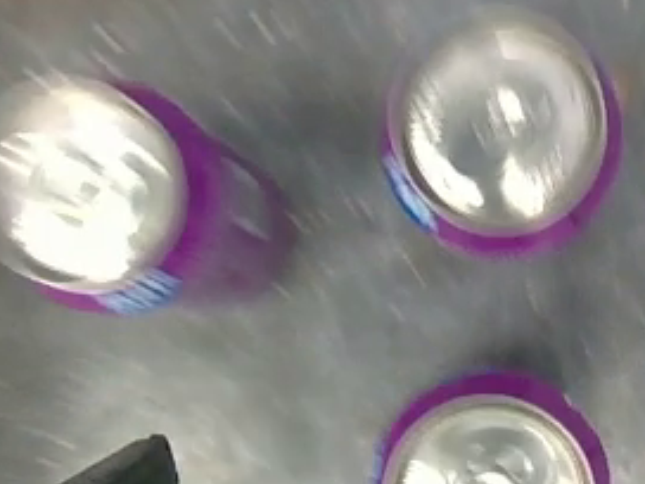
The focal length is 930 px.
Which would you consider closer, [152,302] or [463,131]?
[463,131]

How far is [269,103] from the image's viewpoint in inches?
14.49

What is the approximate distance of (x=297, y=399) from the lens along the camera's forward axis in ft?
1.16

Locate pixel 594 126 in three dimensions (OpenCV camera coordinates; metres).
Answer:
(0.069, -0.029, 0.233)

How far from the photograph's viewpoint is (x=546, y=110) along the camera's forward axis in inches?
9.27

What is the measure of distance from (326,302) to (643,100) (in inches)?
5.54

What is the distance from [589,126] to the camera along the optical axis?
23.3 centimetres

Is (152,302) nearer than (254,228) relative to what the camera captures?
Yes

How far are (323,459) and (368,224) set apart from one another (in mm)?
91

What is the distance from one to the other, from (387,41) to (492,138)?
0.440 feet

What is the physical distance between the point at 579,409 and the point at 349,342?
91 millimetres

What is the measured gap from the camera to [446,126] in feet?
0.79

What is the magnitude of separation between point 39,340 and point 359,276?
0.13 metres

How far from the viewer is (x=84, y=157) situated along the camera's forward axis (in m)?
0.26

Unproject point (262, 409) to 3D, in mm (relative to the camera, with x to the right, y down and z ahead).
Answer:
(-23, 64, 357)

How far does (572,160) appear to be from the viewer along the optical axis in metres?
0.23

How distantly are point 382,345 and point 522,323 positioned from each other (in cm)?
5.4

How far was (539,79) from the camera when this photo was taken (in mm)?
236

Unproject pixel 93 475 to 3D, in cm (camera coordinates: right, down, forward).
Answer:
(-3.1, 3.2, 12.8)

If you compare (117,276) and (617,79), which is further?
(617,79)

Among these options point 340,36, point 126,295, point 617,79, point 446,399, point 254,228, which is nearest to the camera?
point 446,399

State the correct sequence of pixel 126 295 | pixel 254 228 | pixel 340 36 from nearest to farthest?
pixel 126 295, pixel 254 228, pixel 340 36

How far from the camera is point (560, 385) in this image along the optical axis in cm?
33.6
